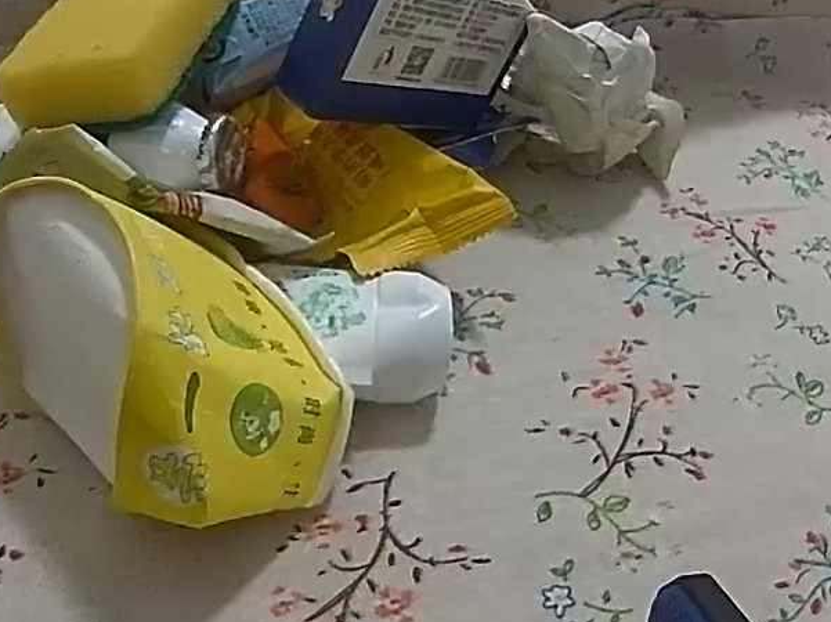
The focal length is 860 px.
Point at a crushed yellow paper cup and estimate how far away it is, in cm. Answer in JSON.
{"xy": [179, 371], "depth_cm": 18.2}
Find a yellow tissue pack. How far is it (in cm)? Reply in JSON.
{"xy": [401, 202], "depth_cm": 27.7}
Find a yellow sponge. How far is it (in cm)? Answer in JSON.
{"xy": [109, 53], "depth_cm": 25.2}
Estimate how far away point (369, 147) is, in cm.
29.0
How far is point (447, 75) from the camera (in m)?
0.291
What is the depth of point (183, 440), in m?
0.183
